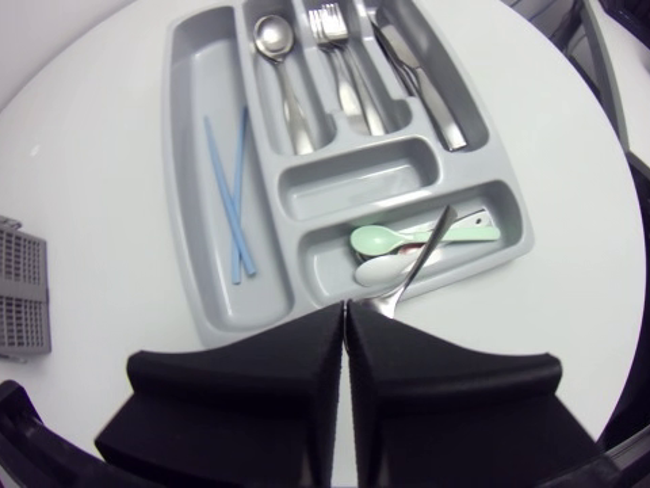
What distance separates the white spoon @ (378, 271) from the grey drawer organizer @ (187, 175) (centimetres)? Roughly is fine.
19 centimetres.

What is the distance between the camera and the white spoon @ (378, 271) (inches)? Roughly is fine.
9 inches.

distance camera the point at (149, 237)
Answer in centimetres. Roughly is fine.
27 centimetres.

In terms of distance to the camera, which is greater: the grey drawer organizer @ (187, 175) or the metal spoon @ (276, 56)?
The metal spoon.

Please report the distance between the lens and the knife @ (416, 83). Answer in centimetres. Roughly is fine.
28 centimetres.

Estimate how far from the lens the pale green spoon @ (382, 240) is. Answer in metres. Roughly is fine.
0.24 metres.

